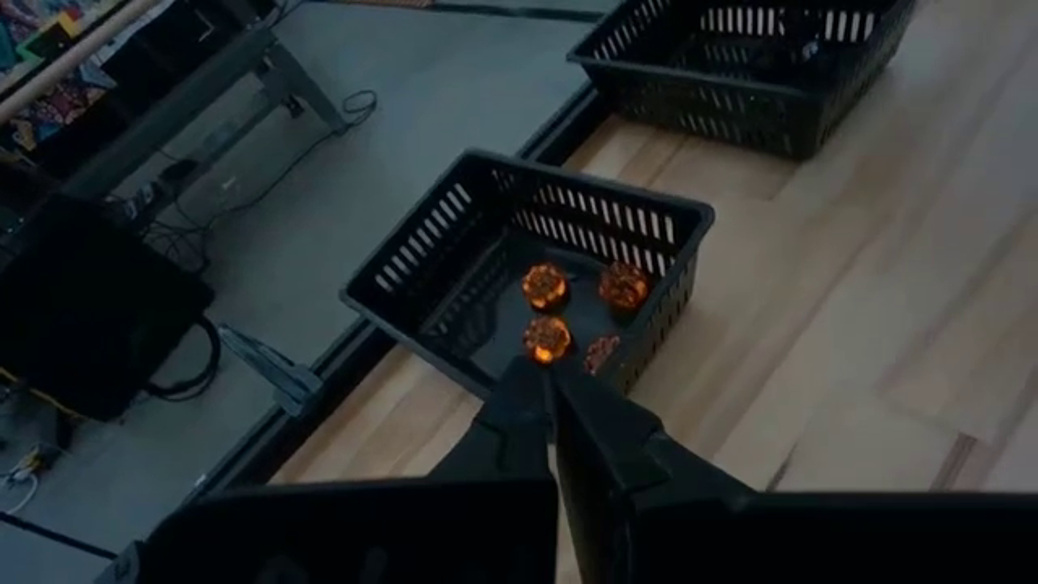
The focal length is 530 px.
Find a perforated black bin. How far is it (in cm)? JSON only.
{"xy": [513, 213], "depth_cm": 30.4}
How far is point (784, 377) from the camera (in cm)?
21.0
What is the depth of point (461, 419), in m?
0.260
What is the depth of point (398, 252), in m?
0.284
